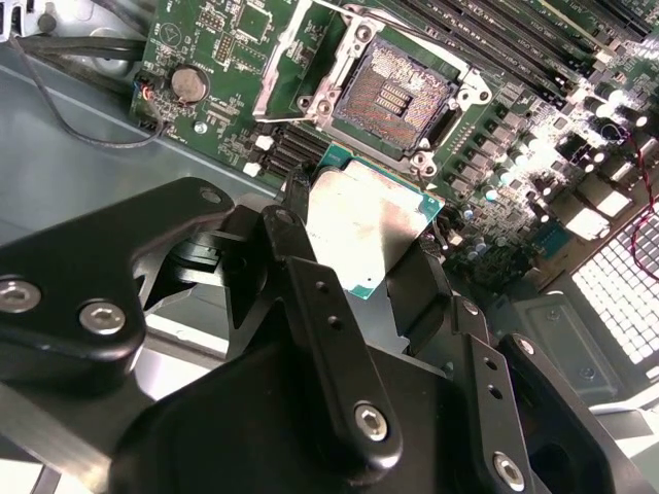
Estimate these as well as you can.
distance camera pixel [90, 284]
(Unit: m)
approximately 0.068 m
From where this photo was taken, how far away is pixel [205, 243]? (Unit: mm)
approximately 105 mm
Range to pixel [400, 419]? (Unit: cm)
approximately 7.7 cm
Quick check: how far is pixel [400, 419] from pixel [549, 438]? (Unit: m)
approximately 0.045 m
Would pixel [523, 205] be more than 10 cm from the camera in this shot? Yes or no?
yes
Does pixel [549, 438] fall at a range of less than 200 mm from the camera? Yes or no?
yes
